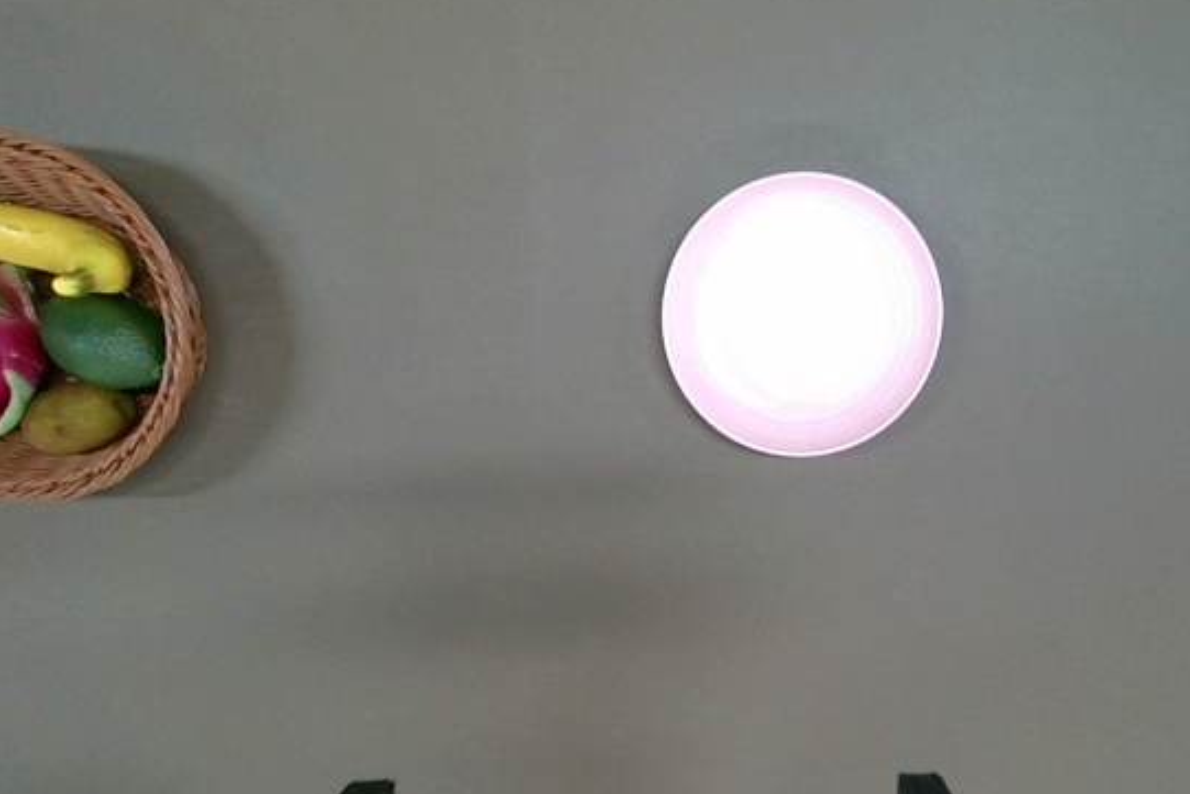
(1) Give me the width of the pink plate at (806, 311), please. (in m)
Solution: About 0.200 meters, judging by the image.
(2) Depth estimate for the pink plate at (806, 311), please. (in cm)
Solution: Approximately 61.9 centimeters.
